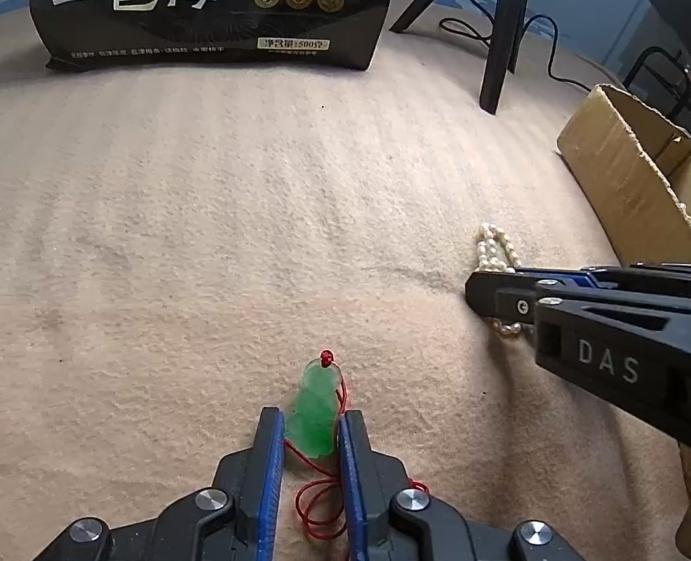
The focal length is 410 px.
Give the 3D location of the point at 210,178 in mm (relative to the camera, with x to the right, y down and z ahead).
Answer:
(-59, -47, 173)

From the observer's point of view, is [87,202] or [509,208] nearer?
[87,202]

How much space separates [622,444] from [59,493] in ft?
0.742

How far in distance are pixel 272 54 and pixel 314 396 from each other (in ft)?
0.734

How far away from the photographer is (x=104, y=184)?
15.9 centimetres

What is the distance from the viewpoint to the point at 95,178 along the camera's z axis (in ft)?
0.525

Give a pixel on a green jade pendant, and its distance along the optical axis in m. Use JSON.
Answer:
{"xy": [317, 414], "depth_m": 0.122}

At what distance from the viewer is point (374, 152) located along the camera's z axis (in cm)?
20.8

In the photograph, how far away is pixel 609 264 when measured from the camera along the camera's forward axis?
0.208 m

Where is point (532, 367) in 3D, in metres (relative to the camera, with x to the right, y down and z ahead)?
(0.079, 0.035, 0.156)

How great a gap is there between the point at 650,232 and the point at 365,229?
165 mm

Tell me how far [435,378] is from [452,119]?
182mm

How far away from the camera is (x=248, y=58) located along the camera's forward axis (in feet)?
0.787

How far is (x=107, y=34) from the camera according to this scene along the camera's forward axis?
7.76 inches

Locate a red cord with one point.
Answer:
[323,513]

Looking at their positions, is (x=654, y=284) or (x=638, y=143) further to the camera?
(x=638, y=143)

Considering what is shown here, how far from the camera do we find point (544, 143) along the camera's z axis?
10.72 inches

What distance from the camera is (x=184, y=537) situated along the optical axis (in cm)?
5.8

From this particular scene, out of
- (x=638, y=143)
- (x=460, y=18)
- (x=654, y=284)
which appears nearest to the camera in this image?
(x=654, y=284)
